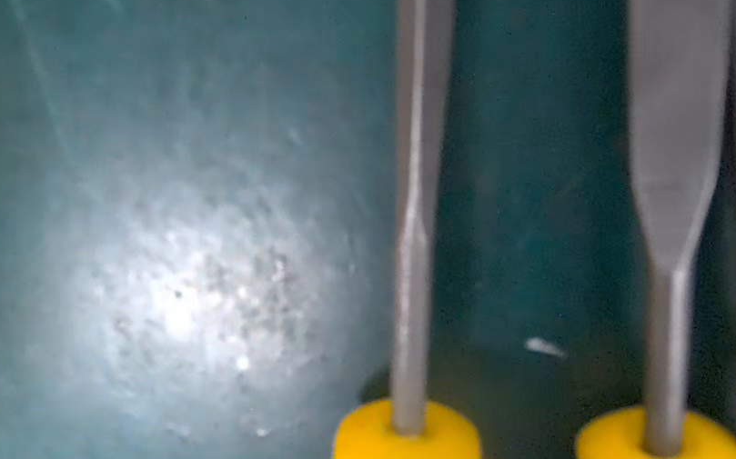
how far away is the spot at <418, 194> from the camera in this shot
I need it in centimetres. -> 6.5 cm
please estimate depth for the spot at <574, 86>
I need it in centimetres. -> 6.3 cm
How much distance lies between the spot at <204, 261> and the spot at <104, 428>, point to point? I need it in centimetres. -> 3.1 cm
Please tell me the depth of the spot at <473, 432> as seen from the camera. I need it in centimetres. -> 7.2 cm
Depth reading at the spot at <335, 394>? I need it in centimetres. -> 7.8 cm
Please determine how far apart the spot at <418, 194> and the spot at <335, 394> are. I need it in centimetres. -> 2.8 cm
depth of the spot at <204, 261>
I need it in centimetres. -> 7.4 cm
